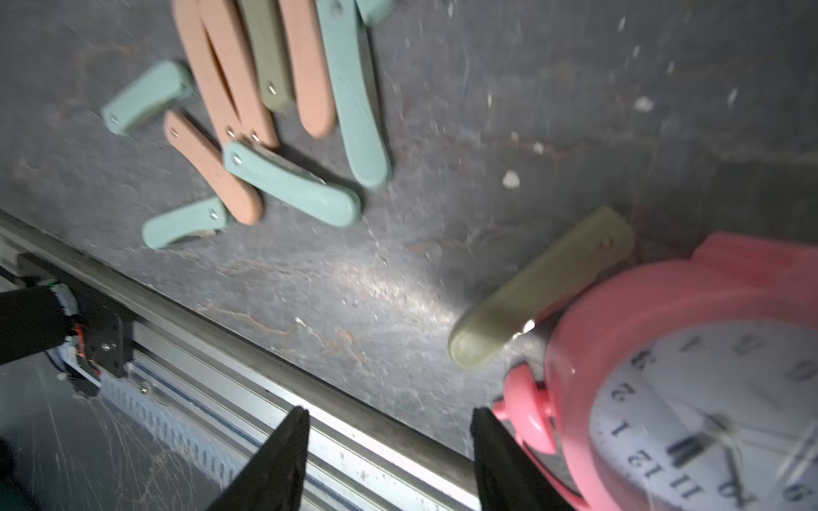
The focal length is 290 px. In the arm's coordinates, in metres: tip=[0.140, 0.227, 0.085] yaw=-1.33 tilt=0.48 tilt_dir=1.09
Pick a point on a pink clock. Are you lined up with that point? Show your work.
Pink clock: pixel (690, 389)
Spot straight below the gripper: (445, 329)
Offset right in the image ≈ 0.094 m
Offset up in the image ≈ 0.007 m (as if seen from straight overhead; perspective puts the point's pixel below the landing spot)
Image right, in the arm's axes = (cos(yaw), sin(yaw)) = (cos(-1.33), sin(-1.33)) = (0.238, -0.971)
Image up, in the arm's axes = (-sin(yaw), cos(yaw)) = (0.971, 0.238)
Move = offset right × image right + offset up × image up = 0.094 × (0.238, -0.971) + 0.007 × (0.971, 0.238) = (0.029, -0.090) m
Target = tip + move = (0.140, 0.227) + (0.029, -0.090) = (0.169, 0.137) m
Distance to move = √(0.029² + (-0.090)²) = 0.095 m
Lined up (within 0.02 m)? 0.095 ≥ 0.02, so no
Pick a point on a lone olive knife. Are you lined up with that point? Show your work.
Lone olive knife: pixel (542, 288)
Spot straight below the gripper: (445, 329)
Offset right in the image ≈ 0.048 m
Offset up in the image ≈ 0.029 m
Image right, in the arm's axes = (cos(yaw), sin(yaw)) = (cos(-1.33), sin(-1.33)) = (0.238, -0.971)
Image up, in the arm's axes = (-sin(yaw), cos(yaw)) = (0.971, 0.238)
Move = offset right × image right + offset up × image up = 0.048 × (0.238, -0.971) + 0.029 × (0.971, 0.238) = (0.040, -0.040) m
Target = tip + move = (0.140, 0.227) + (0.040, -0.040) = (0.180, 0.187) m
Distance to move = √(0.040² + (-0.040)²) = 0.057 m
Lined up (within 0.02 m)? 0.057 ≥ 0.02, so no
